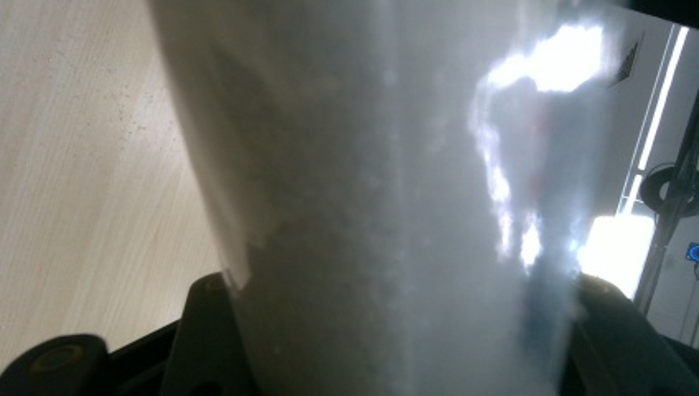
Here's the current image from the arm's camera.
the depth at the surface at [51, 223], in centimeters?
About 18.2 cm.
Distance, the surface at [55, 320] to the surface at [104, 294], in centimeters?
My estimate is 3.6 cm.
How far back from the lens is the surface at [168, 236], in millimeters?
Maybe 300 mm.
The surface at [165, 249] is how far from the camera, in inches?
About 11.8 in from the camera.
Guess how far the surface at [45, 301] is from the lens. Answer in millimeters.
It's roughly 190 mm from the lens.
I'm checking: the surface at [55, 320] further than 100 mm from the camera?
Yes
